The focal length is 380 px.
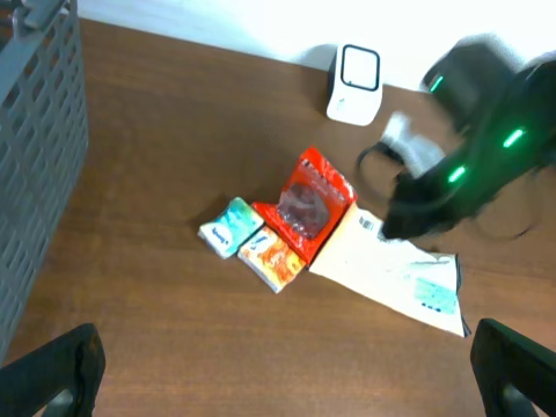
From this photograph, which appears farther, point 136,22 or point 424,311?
point 136,22

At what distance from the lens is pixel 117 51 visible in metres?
0.64

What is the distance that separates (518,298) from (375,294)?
0.25 metres

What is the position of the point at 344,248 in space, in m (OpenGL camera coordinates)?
(0.096, -0.057, -0.536)

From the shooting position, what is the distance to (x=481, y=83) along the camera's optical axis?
322mm

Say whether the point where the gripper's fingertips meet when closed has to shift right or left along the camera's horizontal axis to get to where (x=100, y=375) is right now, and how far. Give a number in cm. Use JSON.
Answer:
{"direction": "left", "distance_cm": 4.8}

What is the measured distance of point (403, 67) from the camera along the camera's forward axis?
748 millimetres

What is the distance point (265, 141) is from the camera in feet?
2.03

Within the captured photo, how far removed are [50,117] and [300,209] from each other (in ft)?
1.01

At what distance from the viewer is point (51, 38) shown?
303mm

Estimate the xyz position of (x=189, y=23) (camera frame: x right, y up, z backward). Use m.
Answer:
(-0.159, 0.333, -0.681)

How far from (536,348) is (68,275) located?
476 mm

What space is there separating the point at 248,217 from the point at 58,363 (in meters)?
0.42

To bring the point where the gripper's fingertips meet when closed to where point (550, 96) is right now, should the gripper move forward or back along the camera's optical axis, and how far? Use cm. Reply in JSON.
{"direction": "forward", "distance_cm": 17.5}

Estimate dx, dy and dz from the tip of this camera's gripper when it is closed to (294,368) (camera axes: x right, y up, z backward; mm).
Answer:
(18, -158, -354)

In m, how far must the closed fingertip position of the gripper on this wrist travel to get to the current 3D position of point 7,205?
0.29

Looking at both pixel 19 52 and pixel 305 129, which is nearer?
pixel 19 52

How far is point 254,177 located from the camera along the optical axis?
0.58 meters

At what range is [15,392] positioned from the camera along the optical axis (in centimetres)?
6.8

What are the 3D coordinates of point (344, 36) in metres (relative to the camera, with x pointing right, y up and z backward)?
(0.124, 0.320, -0.692)

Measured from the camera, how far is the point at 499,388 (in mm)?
82

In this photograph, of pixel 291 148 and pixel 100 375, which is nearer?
pixel 100 375

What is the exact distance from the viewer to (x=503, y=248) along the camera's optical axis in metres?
0.62

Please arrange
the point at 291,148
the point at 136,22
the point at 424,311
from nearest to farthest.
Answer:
the point at 424,311 → the point at 291,148 → the point at 136,22

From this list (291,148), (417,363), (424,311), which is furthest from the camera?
(291,148)

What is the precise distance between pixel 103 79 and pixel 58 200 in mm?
261

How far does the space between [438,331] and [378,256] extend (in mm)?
132
